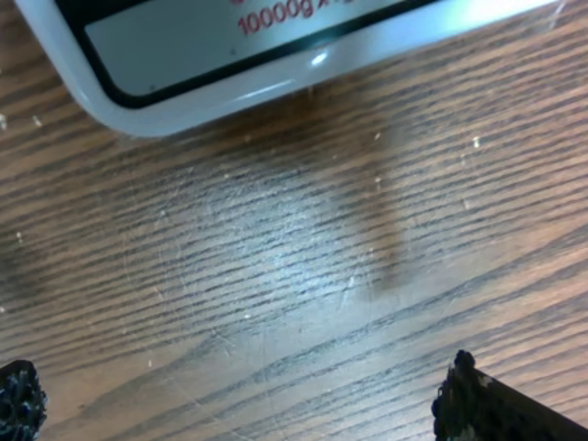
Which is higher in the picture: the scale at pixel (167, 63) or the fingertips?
The scale at pixel (167, 63)

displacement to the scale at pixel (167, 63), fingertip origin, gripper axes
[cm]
Left: 1.2 centimetres, up: 6.7 centimetres and back: 0.0 centimetres

